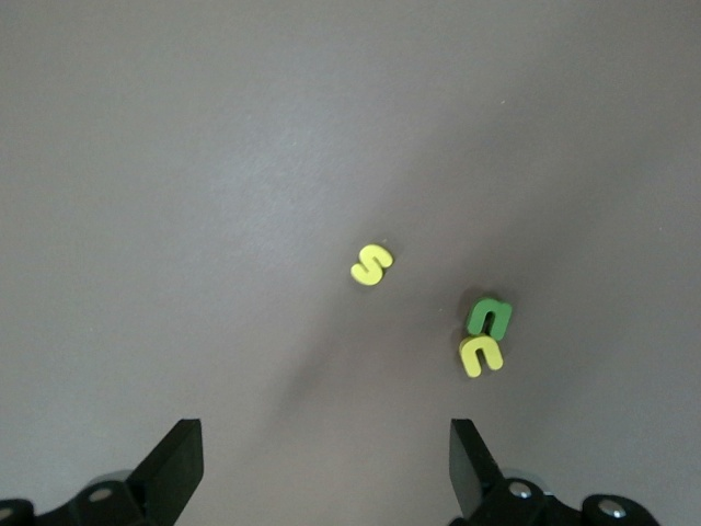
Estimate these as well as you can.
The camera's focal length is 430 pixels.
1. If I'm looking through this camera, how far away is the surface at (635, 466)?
0.279 meters
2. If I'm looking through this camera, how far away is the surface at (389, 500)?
0.286 meters
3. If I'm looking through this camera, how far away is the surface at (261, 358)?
0.274 meters
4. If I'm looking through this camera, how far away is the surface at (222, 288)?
0.268 meters
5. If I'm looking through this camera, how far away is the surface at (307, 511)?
0.289 meters
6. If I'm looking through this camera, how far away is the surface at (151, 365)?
0.277 meters
